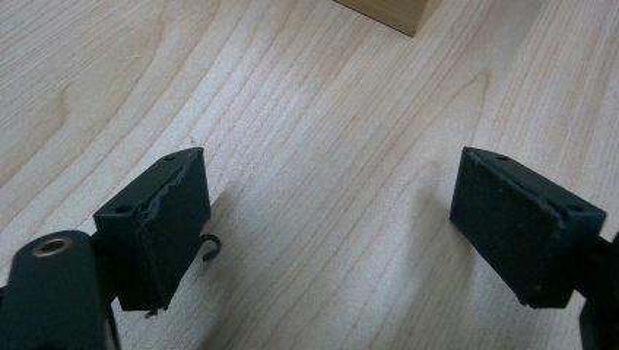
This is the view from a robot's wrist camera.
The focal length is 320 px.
What's the distance from my viewpoint to the spot at column 321, row 94? Give it in inches.
around 4.8 inches
Is the spot at column 457, row 19 or the spot at column 281, row 155 the nearer one?
the spot at column 281, row 155
What is the depth value of the spot at column 583, row 134? Give it in inches.
around 4.5 inches
In the actual world, the spot at column 457, row 19 is how far from the spot at column 321, row 94? Give it in inches.
around 2.9 inches
Estimate how far the spot at column 583, row 134 lies from the spot at column 397, row 215 in the physical scene. Give it in inches.
around 3.1 inches
Relative to the camera, is the spot at column 200, row 35 nearer than the spot at column 397, row 215? Reply YES or NO.
NO
Determine the distance from the spot at column 281, row 155 to the spot at column 200, row 35. Give it in inches.
around 2.7 inches
